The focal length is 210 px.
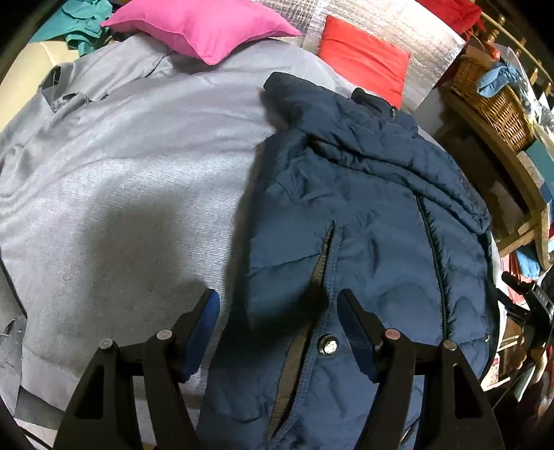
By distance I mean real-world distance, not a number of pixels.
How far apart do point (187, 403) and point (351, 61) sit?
0.956 metres

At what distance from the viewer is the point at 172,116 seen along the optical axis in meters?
0.210

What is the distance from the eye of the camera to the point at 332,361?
4.38 inches

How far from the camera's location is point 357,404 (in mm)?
103

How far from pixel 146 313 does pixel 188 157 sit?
13.9 centimetres

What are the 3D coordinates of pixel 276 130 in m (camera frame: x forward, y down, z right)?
(0.246, -0.135, -0.001)

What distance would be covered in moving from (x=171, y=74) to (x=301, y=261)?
0.452 m

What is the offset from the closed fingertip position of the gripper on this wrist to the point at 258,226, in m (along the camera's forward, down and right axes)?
(0.010, -0.042, -0.012)

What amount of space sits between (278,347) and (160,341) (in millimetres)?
65

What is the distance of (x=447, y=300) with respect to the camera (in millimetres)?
172

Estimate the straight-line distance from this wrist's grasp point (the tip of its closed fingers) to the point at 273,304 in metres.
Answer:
0.012

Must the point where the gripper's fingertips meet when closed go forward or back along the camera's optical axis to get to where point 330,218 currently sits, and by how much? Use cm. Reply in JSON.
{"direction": "forward", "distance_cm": 3.1}

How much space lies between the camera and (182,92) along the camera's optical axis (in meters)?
0.241

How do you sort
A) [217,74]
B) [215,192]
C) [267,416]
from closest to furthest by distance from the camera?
[267,416] → [215,192] → [217,74]

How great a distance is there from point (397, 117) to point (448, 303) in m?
0.353

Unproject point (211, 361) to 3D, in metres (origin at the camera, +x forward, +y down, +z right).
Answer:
(0.111, 0.077, -0.041)

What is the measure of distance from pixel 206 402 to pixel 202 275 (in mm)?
85

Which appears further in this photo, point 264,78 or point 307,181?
point 264,78

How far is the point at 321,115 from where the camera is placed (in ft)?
0.707

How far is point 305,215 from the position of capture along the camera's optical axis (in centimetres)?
15.5

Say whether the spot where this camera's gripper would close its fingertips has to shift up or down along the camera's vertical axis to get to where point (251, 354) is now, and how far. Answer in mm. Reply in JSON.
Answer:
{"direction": "down", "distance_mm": 30}

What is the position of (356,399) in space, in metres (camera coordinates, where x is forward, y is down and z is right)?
(0.105, 0.109, 0.053)

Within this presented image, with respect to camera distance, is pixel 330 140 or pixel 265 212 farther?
pixel 330 140

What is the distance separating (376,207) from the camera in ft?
0.666

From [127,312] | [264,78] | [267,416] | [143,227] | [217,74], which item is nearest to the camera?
[267,416]

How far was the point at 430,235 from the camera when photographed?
218mm

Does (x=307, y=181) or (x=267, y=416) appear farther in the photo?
(x=307, y=181)
